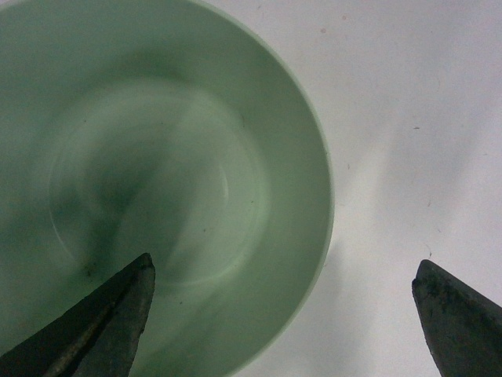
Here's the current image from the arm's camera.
the green bowl at (161, 137) less than 0.04 meters from the end effector fingertips no
